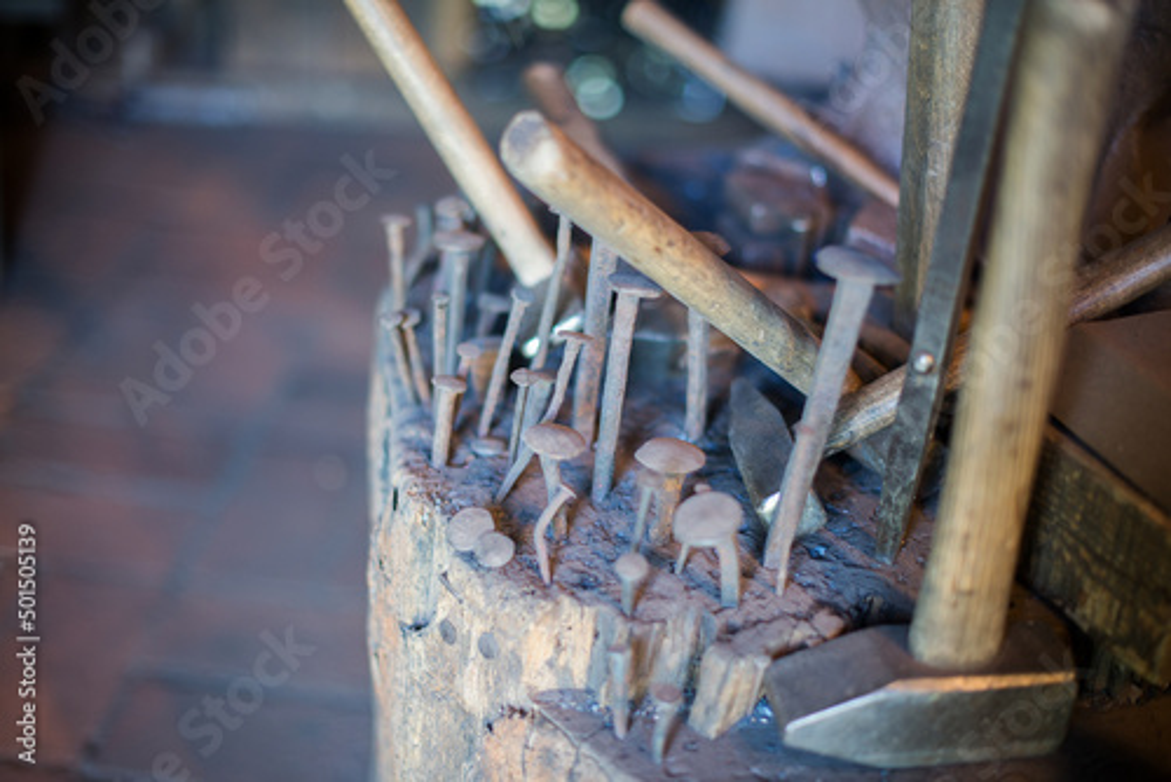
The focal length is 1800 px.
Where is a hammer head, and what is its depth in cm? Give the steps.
Pixel: (923, 701)
Opposite edges: (771, 703), (1076, 694)
Apparent size = √((1076 - 771)² + (703 - 694)²) = 305 px
Physical size ≈ 12.7 cm
Depth = focal length · physical size / apparent size = 1800 · 12.7 / 305 = 75.0 cm
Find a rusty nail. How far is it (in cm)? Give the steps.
Pixel: (617, 375)
Opposite edges: (596, 504), (633, 275)
Apparent size = √((633 - 596)² + (504 - 275)²) = 232 px
Physical size ≈ 10.6 cm
Depth = focal length · physical size / apparent size = 1800 · 10.6 / 232 = 82.2 cm
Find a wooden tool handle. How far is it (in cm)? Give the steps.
Pixel: (656, 244)
Opposite edges: (507, 132), (853, 380)
Apparent size = √((853 - 507)² + (380 - 132)²) = 426 px
Physical size ≈ 17.6 cm
Depth = focal length · physical size / apparent size = 1800 · 17.6 / 426 = 74.4 cm
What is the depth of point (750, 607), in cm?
78.8
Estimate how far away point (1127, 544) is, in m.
0.75
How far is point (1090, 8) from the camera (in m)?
0.63
